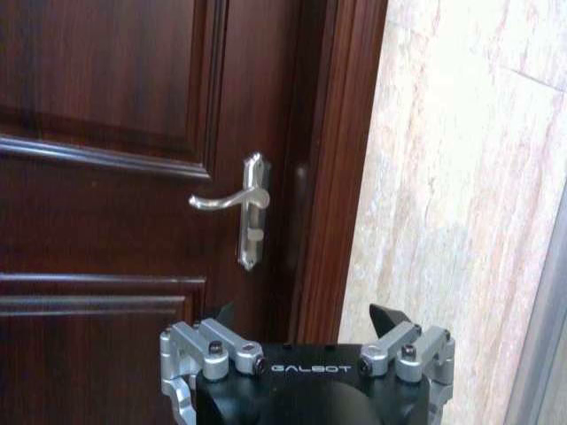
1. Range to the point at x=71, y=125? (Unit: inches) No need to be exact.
Roughly 15 inches from the viewpoint.
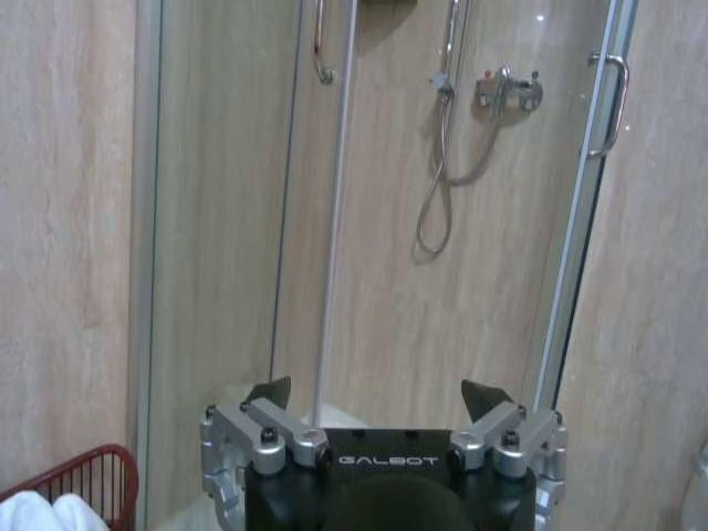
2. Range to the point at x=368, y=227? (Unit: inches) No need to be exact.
Roughly 57 inches from the viewpoint.
